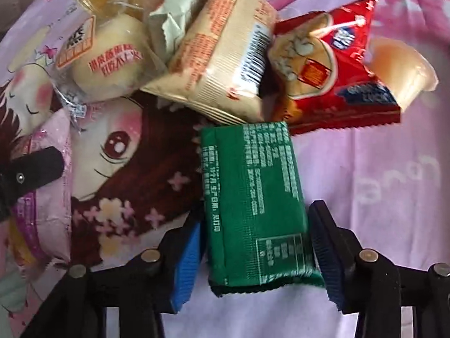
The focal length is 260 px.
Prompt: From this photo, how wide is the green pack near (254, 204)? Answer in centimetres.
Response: 3.9 cm

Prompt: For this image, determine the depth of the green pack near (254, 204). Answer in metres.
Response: The camera is 0.099 m from the green pack near (254, 204).

